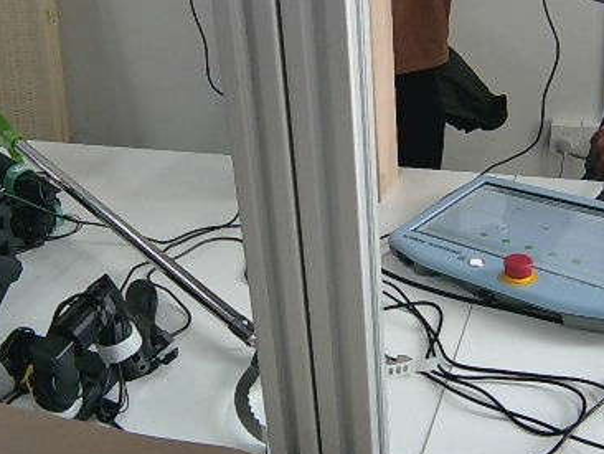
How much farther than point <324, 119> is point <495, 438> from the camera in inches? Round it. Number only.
11

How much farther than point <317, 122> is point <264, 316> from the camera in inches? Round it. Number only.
2

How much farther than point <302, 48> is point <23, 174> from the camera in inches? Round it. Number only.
26

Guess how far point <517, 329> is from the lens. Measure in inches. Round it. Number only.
29

